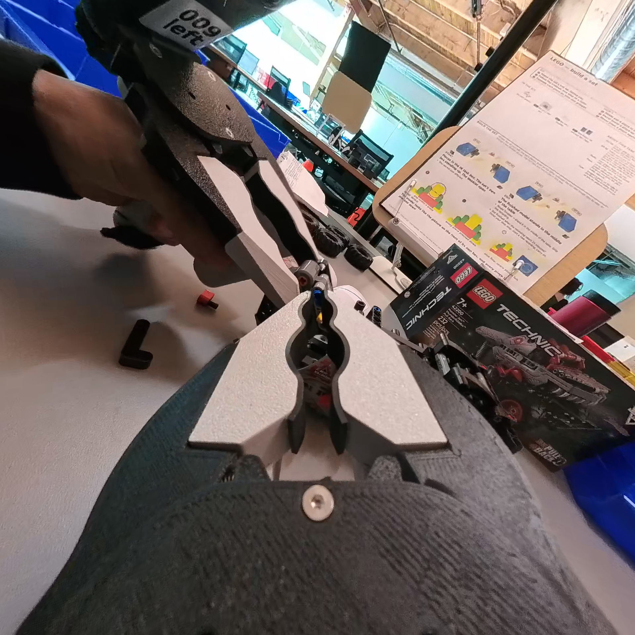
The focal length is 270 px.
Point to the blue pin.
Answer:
(317, 294)

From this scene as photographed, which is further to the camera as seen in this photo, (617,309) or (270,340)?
(617,309)

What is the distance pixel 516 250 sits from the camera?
1.470ft

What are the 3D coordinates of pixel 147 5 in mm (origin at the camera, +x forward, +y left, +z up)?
(117, 75, 137)

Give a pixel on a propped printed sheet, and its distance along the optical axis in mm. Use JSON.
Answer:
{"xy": [515, 154], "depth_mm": 469}

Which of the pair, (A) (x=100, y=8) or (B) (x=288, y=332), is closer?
(B) (x=288, y=332)

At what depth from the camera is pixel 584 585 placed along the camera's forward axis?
241mm

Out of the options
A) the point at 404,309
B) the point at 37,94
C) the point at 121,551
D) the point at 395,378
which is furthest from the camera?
the point at 404,309

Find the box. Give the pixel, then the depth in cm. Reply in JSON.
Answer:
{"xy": [515, 343], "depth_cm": 34.5}

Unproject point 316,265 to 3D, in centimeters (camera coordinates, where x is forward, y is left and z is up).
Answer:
(17.4, 0.1, 3.4)

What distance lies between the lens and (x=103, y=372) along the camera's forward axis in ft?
0.47

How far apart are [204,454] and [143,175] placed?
14.5 centimetres

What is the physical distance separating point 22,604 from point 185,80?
0.715 feet

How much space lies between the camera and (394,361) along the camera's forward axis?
0.09m

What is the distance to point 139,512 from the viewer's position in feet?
0.17

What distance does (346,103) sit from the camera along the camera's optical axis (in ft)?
5.66

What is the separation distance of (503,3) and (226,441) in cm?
655.7

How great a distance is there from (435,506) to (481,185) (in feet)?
1.87

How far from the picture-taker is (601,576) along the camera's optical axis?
26.5 centimetres

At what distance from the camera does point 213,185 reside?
0.13 meters
